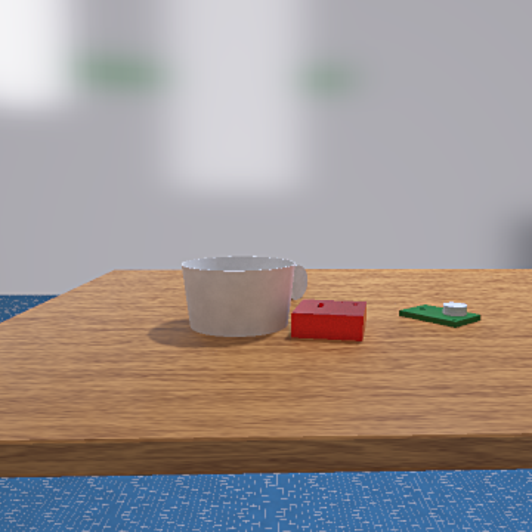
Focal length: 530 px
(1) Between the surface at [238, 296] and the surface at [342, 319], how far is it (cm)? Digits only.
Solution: 13.5
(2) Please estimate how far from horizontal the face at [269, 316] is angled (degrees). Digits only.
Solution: 83
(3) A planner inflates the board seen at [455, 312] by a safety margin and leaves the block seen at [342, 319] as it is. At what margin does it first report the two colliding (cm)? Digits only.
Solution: 7.8
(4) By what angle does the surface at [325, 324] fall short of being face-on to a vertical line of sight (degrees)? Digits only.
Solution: 90
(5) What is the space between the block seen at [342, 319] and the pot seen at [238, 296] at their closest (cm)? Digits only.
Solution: 1.3
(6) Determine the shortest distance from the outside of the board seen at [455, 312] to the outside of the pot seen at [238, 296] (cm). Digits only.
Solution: 17.4
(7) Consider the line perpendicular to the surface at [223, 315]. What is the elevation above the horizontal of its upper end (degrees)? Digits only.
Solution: 7
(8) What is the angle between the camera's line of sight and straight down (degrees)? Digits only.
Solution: 82
